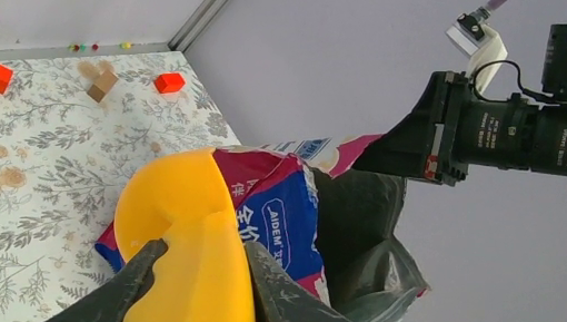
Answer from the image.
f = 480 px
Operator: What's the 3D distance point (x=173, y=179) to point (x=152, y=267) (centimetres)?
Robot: 7.4
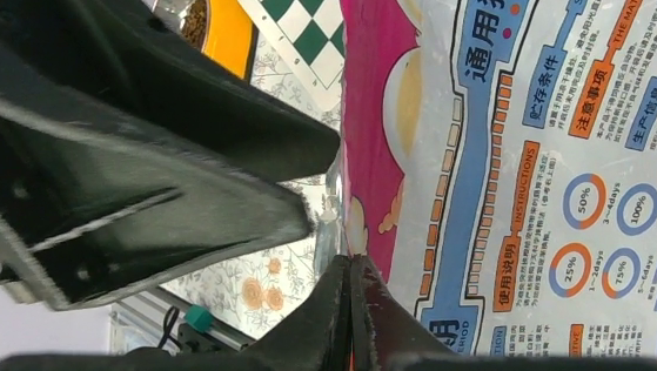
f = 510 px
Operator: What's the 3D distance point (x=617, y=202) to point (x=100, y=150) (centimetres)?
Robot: 20.5
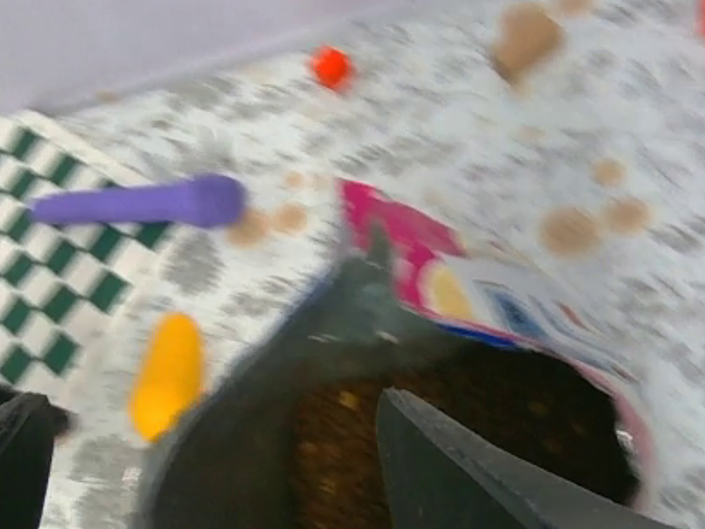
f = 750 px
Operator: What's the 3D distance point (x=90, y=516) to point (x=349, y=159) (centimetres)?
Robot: 38.1
